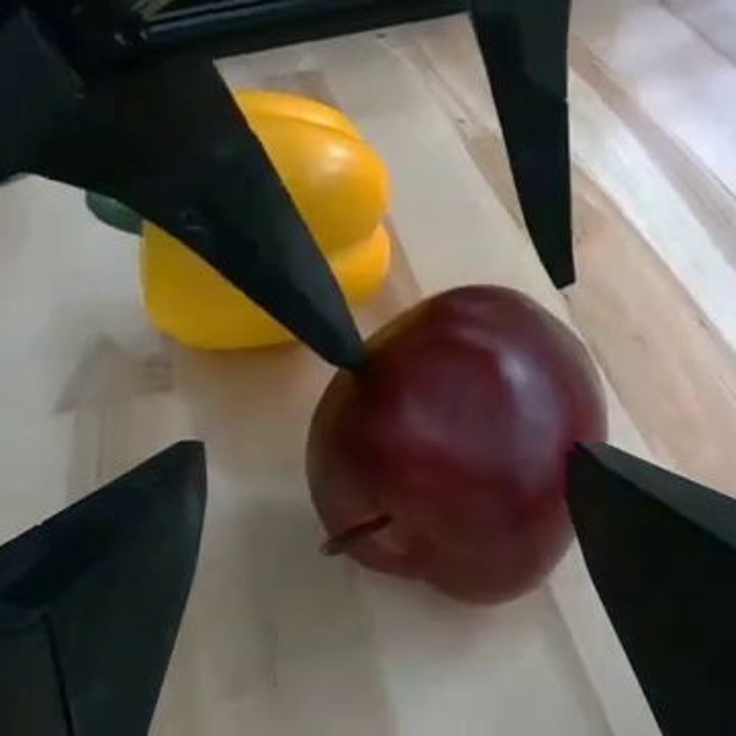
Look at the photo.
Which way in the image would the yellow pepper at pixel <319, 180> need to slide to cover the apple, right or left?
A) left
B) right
B
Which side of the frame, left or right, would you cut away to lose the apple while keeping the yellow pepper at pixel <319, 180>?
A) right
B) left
A
